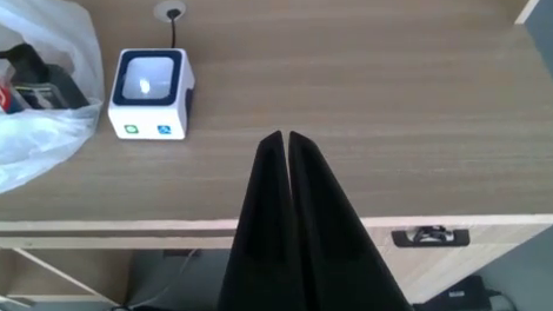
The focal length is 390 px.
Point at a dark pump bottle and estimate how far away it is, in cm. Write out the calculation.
Position in the image: (45, 85)
Endpoints: (21, 96), (57, 65)
Size in the image = √((57 − 21)² + (96 − 65)²) = 48 px
True size ≈ 6.1 cm
Distance = focal length × true size / size in the image = 390 × 6.1 / 48 = 49.6 cm
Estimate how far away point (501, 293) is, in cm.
112.3
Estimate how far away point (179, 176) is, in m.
0.507
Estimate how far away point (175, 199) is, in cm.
49.0
